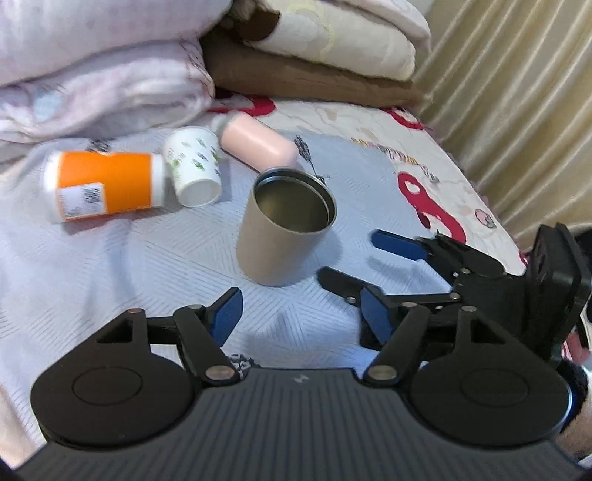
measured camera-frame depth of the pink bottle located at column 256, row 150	359 millimeters
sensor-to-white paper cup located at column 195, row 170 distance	281 millimeters
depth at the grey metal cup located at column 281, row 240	220 millimeters
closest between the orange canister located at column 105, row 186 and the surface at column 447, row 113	The orange canister located at column 105, row 186
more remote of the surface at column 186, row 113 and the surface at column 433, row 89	The surface at column 433, row 89
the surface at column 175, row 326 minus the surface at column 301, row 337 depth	-180 millimeters
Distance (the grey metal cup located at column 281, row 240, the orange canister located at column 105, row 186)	185 millimeters
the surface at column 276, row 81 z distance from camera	531 millimeters
